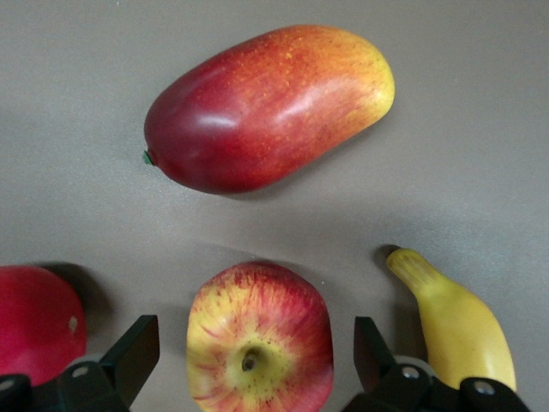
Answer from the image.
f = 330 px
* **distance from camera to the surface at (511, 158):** 197 millimeters
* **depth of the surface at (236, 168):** 146 millimeters
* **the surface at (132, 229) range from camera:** 193 millimeters
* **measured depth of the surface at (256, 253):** 195 millimeters
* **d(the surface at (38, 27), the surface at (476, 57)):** 256 millimeters
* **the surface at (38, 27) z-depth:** 190 millimeters
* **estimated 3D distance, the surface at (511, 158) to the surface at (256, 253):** 162 millimeters
